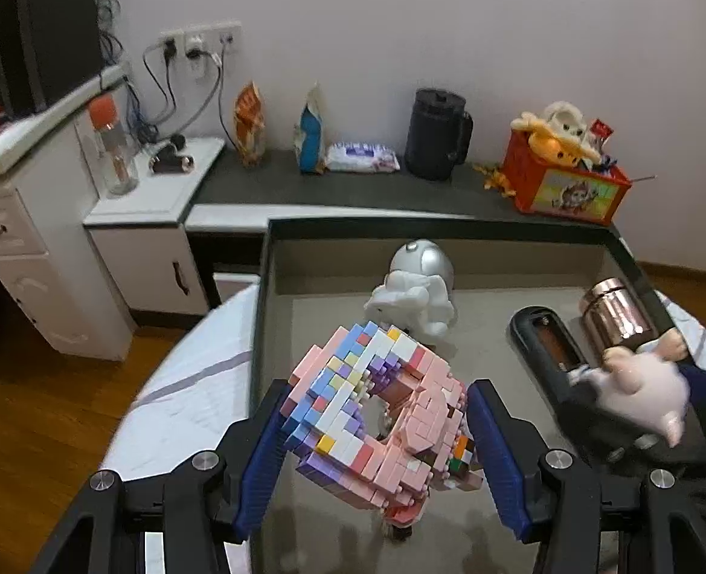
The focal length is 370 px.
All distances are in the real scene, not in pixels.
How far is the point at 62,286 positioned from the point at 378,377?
3.117 feet

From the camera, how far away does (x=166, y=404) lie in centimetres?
20.6

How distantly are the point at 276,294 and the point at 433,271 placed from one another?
109 millimetres

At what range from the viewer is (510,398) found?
0.217 metres

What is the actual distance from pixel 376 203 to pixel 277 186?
252mm

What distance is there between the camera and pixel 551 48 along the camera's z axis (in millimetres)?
762

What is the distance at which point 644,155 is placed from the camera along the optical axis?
95.1 cm

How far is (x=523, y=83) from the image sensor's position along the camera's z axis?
2.806 ft

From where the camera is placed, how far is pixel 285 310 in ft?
0.832

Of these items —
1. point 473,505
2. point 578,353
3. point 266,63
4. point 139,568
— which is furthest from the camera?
point 266,63

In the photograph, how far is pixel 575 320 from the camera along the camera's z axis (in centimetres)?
26.2

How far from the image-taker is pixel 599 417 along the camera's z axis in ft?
0.386

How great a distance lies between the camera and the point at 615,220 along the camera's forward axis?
118.0 cm

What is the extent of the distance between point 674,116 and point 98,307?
191.5cm

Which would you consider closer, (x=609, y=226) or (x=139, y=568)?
(x=139, y=568)

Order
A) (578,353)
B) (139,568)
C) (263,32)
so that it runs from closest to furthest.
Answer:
(139,568) < (578,353) < (263,32)

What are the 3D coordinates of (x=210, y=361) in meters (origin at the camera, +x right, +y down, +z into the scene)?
(-0.094, 0.048, 0.229)

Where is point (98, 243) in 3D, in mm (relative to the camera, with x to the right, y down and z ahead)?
(-671, -116, 808)

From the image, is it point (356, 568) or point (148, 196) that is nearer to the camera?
point (356, 568)

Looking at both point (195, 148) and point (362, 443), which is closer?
point (362, 443)

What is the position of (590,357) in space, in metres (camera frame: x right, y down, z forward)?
(0.180, 0.054, 0.238)

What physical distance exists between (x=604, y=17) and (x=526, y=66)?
30.5cm

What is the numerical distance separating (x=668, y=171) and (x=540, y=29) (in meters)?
0.776
